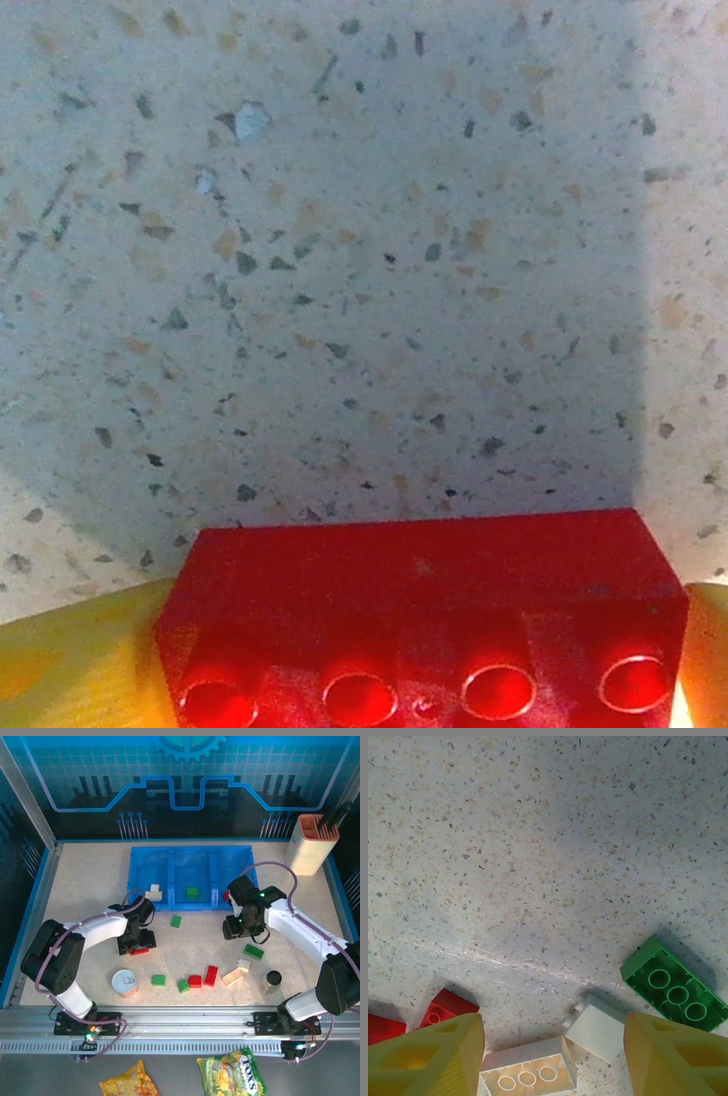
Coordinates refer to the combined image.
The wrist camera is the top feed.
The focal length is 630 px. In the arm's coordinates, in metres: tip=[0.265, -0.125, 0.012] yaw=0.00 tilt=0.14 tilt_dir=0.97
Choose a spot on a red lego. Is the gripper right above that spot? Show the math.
Red lego: pixel (421, 605)
Where the gripper would land: (438, 616)
Error right in the picture ≈ -0.003 m
Error up in the picture ≈ 0.015 m
Picture right, in the arm's axes = (cos(yaw), sin(yaw)) = (cos(0.00), sin(0.00)) = (1.000, 0.000)
Picture up, in the arm's axes = (-sin(yaw), cos(yaw)) = (0.000, 1.000)
Move = error right × picture right + error up × picture up = -0.003 × (1.000, 0.000) + 0.015 × (0.000, 1.000) = (-0.003, 0.015) m
Goal = tip + move = (0.265, -0.125) + (-0.003, 0.015) = (0.262, -0.110) m
Length of the move = √((-0.003)² + 0.015²) = 0.015 m
Lined up (within 0.02 m)? 0.015 < 0.02, so yes
